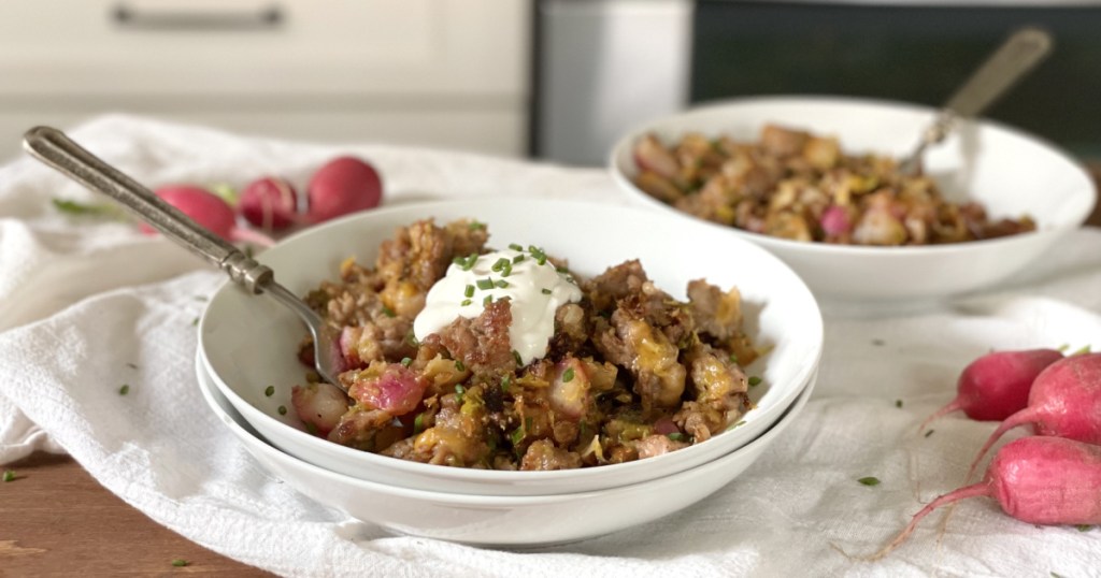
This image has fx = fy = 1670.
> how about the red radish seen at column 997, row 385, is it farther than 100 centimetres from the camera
no
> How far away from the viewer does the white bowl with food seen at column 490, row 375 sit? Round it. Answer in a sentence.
The white bowl with food seen at column 490, row 375 appears at a camera distance of 52 centimetres.
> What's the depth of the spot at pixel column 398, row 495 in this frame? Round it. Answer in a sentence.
From where the picture was taken, the spot at pixel column 398, row 495 is about 47 centimetres away.
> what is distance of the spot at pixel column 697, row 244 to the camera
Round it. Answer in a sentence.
The depth at the spot at pixel column 697, row 244 is 62 centimetres.
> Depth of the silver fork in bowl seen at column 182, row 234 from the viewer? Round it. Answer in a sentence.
The silver fork in bowl seen at column 182, row 234 lies at roughly 57 centimetres from the camera.
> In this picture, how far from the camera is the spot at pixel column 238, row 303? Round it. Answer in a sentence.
The depth at the spot at pixel column 238, row 303 is 57 centimetres.
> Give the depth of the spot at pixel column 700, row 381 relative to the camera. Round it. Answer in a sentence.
The depth of the spot at pixel column 700, row 381 is 53 centimetres.
